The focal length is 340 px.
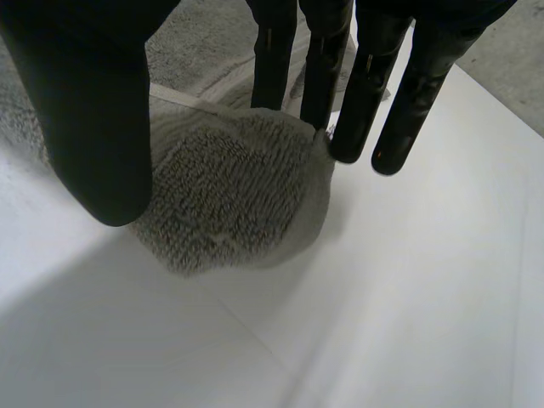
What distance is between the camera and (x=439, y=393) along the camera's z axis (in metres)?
0.17

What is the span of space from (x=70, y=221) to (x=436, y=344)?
0.20 meters

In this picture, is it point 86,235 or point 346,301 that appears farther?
point 346,301

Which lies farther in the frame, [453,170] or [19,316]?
[453,170]

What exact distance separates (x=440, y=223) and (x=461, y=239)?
0.02 metres

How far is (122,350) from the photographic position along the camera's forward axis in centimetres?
12.2

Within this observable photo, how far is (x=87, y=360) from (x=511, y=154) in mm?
455

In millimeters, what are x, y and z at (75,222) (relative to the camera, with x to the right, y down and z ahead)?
(-80, 9, 138)

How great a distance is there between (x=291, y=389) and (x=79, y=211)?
118 millimetres

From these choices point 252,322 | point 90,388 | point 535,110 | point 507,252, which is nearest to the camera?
point 90,388

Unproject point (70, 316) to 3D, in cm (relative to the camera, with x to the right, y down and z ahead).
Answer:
(-7.2, 4.2, 12.1)

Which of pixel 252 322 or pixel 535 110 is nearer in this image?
pixel 252 322

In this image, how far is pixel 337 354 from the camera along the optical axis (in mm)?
158

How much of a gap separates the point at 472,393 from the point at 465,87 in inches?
16.07

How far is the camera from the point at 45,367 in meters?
0.11

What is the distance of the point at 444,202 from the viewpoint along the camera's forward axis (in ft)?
0.86

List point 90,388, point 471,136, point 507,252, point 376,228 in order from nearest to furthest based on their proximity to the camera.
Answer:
point 90,388 → point 376,228 → point 507,252 → point 471,136

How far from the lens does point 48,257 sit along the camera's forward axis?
12.7 cm

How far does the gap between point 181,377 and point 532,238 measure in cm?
32.6

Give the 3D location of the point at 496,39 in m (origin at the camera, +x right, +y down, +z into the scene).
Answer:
(0.323, -0.230, 0.471)

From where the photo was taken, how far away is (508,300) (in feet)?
0.78

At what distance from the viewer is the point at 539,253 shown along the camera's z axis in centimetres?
29.2

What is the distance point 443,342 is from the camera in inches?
7.47
